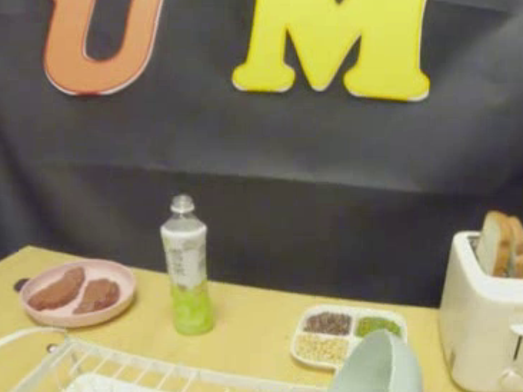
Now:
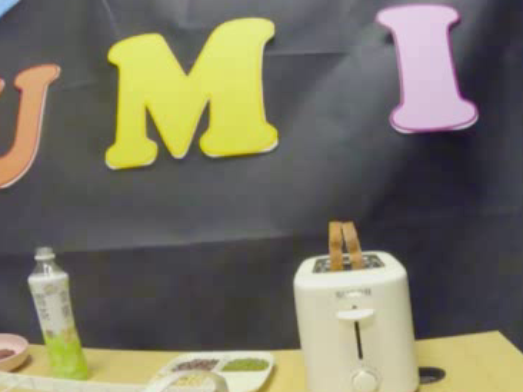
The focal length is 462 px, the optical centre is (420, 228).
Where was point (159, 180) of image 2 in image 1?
[291, 110]
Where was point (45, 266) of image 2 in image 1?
[183, 220]
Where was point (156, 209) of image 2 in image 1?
[283, 140]
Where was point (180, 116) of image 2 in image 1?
[325, 47]
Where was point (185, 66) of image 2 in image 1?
out of view
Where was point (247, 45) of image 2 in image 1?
out of view
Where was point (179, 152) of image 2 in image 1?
[319, 84]
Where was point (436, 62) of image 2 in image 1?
out of view
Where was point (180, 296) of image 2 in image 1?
[298, 233]
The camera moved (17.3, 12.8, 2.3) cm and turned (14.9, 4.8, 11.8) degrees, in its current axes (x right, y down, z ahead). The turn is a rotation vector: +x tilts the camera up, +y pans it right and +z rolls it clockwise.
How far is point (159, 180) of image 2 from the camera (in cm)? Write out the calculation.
Same point in image 1: (291, 110)
Lens distortion: too large to triangulate
Depth by eye ≈ 74.9 cm
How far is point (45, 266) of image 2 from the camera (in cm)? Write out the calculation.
Same point in image 1: (183, 220)
Lens distortion: too large to triangulate
Depth by eye ≈ 47.0 cm
